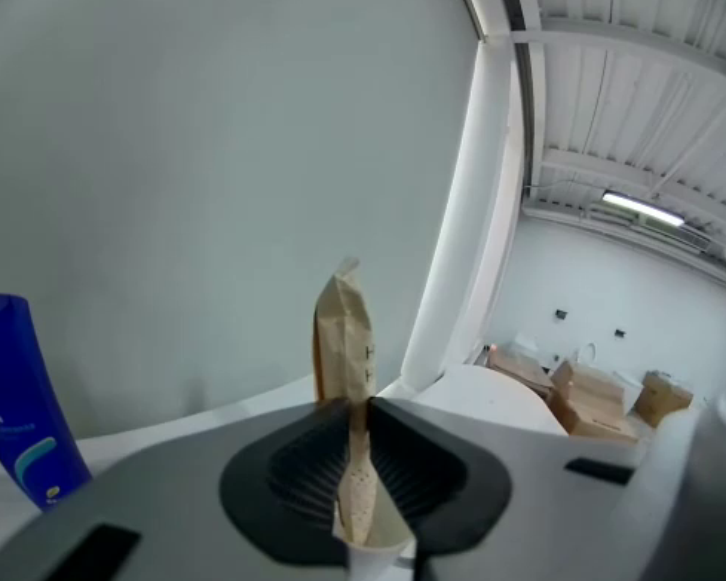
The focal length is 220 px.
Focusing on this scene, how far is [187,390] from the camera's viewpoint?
282mm

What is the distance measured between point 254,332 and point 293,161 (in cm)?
30.0

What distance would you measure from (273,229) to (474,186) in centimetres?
98.0

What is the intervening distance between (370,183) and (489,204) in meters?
0.72

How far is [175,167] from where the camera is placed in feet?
0.67

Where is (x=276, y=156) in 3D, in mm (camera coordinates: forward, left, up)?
(306, 133, 209)

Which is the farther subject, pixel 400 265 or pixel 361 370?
pixel 400 265

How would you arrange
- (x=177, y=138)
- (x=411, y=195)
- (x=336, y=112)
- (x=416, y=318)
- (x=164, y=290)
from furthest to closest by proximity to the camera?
1. (x=416, y=318)
2. (x=411, y=195)
3. (x=336, y=112)
4. (x=164, y=290)
5. (x=177, y=138)

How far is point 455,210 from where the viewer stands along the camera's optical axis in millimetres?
990

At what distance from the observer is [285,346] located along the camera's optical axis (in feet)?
1.44

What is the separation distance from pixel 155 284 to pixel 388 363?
86.4 cm

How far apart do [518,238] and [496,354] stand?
283.0 centimetres

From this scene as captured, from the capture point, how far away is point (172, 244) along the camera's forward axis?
0.23 meters

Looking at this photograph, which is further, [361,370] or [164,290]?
[164,290]

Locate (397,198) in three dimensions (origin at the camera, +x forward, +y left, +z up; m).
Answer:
(0.618, -0.099, 0.266)

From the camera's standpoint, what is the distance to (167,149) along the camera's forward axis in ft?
0.61

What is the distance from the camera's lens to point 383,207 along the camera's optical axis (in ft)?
1.89

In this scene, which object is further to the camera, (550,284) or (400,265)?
(550,284)

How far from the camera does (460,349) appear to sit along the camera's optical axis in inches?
77.11

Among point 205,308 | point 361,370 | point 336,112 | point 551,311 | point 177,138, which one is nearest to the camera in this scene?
point 361,370

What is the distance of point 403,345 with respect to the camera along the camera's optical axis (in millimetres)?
1025

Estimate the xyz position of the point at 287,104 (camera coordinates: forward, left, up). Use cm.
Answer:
(28.4, 11.7, 29.4)

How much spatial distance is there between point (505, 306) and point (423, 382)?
339.3 centimetres
